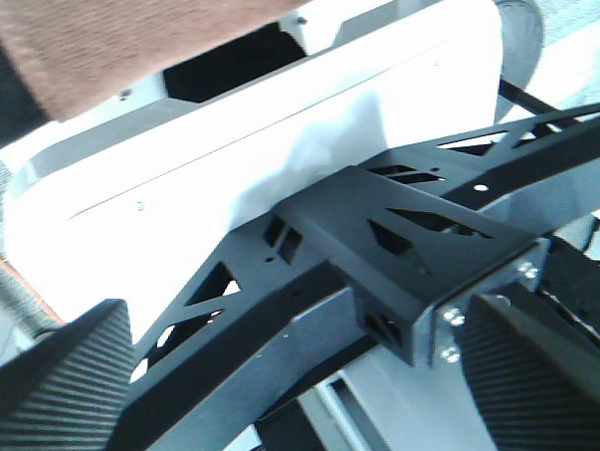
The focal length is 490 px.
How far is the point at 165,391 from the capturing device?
0.255 feet

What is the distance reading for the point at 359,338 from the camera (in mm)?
104

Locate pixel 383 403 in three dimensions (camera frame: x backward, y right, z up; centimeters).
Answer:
(-8.4, 1.4, -3.0)

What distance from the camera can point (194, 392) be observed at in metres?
0.08

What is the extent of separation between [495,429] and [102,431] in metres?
0.05

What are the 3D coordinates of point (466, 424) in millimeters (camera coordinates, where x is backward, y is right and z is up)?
(-69, 23, -27)

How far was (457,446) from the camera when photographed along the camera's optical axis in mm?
63

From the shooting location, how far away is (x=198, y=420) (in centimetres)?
7.2

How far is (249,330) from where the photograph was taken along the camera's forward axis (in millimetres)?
95

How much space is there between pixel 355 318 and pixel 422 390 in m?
0.03

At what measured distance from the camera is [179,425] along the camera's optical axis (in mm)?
69

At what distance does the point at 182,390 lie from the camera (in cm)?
7.8

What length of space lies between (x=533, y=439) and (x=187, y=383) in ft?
0.16

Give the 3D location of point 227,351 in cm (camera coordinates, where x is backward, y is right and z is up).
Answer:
(-9.0, -1.3, -2.3)

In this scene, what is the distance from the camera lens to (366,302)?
0.10 m

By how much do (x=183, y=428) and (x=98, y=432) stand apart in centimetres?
1.1
